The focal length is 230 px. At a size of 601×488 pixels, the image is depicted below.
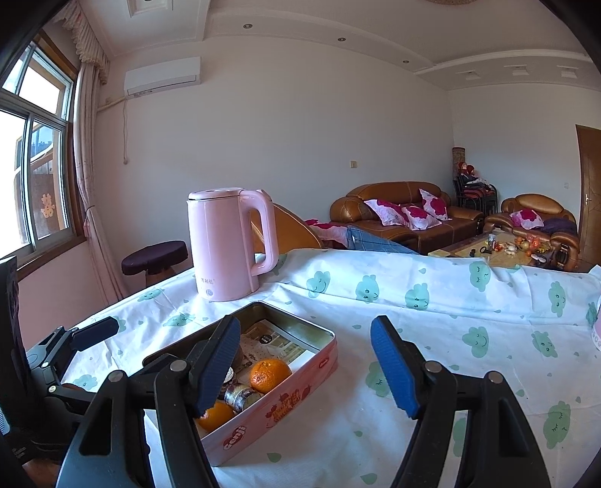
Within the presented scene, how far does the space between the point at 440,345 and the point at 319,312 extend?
7.81 inches

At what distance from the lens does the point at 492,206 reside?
278.7cm

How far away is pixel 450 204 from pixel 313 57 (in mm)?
2864

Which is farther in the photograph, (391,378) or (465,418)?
(465,418)

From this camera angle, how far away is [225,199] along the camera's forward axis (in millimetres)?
404

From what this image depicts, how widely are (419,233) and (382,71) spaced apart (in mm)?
2553

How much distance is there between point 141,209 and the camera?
1.852m

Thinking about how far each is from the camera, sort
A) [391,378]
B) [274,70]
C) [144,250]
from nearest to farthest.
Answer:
[391,378]
[144,250]
[274,70]

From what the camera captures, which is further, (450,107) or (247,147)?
(450,107)

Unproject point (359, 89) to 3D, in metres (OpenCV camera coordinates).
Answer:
(0.765, -2.067, 2.539)

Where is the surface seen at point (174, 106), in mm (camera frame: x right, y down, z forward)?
(-1249, -1387, 1782)

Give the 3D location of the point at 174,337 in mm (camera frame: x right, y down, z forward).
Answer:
(-212, 152, 325)

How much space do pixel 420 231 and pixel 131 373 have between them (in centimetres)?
237.5

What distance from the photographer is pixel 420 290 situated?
1.150 feet

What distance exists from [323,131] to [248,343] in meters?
2.621

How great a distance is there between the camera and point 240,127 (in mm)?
2106

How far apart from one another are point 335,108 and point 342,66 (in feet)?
2.350

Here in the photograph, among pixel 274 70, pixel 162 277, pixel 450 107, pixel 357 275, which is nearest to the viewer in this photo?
pixel 357 275

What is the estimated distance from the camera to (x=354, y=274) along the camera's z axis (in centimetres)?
42.0

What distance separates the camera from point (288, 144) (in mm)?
2339

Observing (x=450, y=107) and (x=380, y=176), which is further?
(x=450, y=107)

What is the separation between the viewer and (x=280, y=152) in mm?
2325

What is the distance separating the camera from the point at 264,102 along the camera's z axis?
7.021ft
